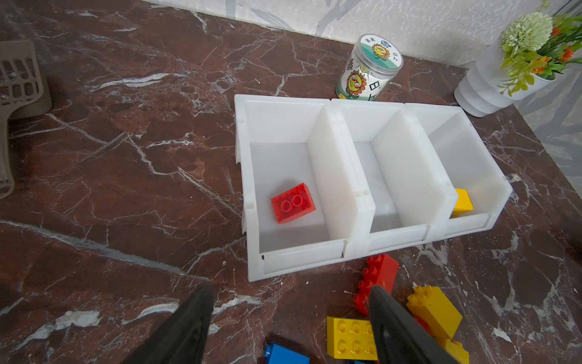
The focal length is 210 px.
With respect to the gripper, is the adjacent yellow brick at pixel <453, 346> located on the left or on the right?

For the adjacent yellow brick at pixel <453, 346>, it's right.

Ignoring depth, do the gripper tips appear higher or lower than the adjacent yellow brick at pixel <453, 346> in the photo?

In the photo, the gripper tips appear higher than the adjacent yellow brick at pixel <453, 346>.

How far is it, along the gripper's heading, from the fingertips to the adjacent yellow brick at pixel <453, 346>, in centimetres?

Around 6.7 cm forward.

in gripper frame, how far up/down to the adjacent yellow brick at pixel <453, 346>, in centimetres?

The gripper's vertical error to the adjacent yellow brick at pixel <453, 346>, expressed in its own frame, is 17.9 cm down.

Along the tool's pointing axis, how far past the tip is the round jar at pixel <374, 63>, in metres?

Still 0.296 m.

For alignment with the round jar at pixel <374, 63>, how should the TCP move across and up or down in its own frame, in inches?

Aligning the claw with the round jar at pixel <374, 63> in the gripper frame takes 5.3 in to the right and 3.8 in up.

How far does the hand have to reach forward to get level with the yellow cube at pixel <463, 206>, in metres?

Estimated 0.195 m.

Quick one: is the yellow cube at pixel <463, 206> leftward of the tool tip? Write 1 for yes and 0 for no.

0

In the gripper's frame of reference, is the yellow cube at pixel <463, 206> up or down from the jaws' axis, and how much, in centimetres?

The up/down offset of the yellow cube at pixel <463, 206> from the tool axis, in the end effector's frame, is 8.3 cm down.

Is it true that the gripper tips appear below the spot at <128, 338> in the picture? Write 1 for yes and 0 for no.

0.

